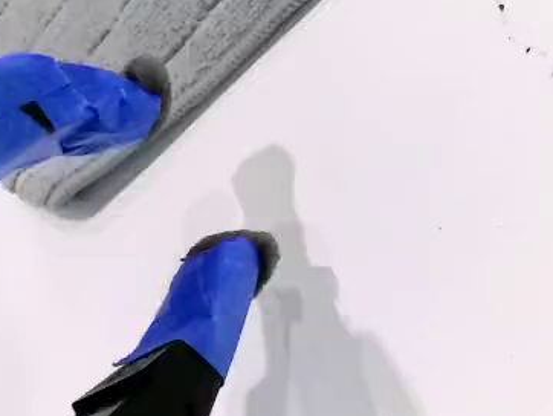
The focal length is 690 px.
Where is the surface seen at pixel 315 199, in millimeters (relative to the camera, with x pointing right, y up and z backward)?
(9, 2, -152)

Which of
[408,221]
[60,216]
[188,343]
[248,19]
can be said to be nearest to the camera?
[188,343]

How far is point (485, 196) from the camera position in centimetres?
12.4

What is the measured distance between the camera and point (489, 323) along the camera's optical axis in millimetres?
122

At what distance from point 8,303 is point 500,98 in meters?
0.184

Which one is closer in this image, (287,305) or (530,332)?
(530,332)

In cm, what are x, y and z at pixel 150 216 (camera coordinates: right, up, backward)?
(-3.5, -0.2, -19.2)

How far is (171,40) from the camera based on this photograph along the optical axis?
0.189 meters

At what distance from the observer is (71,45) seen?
0.726 feet

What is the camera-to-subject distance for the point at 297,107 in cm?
15.8

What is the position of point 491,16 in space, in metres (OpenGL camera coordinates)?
(0.040, 0.036, -0.126)

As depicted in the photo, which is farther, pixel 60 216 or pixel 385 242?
pixel 60 216

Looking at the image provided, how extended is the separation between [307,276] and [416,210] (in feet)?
0.100

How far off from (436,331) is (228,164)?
2.71 inches

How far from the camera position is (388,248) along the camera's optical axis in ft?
0.452

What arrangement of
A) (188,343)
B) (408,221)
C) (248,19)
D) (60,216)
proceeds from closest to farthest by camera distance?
(188,343) < (408,221) < (248,19) < (60,216)

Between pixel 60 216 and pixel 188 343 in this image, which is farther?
pixel 60 216

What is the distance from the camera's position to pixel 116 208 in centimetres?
20.3

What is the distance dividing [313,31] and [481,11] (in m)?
0.042

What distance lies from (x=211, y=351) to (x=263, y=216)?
6.0 cm

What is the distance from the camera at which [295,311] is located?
0.503 feet

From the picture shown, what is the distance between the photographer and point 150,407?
91 millimetres
